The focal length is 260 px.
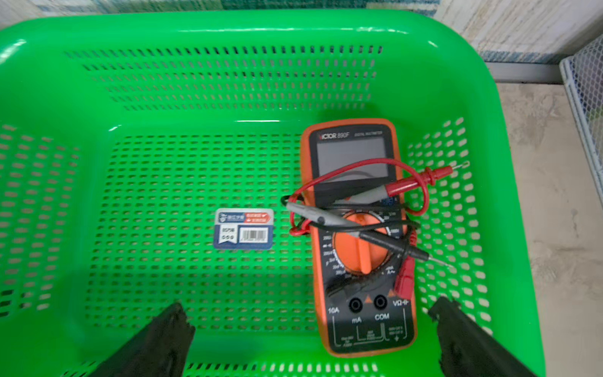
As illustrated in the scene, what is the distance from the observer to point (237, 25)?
0.18 m

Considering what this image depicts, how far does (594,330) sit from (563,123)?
180 millimetres

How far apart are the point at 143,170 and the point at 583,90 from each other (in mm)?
446

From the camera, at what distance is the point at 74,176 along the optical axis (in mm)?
248

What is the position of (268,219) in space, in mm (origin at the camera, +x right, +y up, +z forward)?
(-30, -27, 246)

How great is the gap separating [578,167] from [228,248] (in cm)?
34.9

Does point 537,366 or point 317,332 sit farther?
point 317,332

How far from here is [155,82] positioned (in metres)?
0.22

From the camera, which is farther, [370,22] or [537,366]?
[370,22]

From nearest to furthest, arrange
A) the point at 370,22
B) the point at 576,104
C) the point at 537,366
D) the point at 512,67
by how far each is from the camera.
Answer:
the point at 537,366
the point at 370,22
the point at 576,104
the point at 512,67

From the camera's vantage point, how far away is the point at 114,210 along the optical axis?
25.6cm

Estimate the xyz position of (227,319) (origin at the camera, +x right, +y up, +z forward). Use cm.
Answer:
(-6.5, -10.7, 23.5)

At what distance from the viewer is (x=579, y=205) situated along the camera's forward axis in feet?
0.78

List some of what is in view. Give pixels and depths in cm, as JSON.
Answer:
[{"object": "green basket", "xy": [227, 25], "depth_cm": 17.9}, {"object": "orange Victor multimeter", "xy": [362, 260], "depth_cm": 19.4}, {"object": "small barcode label", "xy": [245, 233], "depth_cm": 24.4}]

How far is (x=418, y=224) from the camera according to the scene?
19.7cm

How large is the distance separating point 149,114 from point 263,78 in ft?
0.42

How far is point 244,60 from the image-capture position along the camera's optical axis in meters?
0.20

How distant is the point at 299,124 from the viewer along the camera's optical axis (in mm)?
263
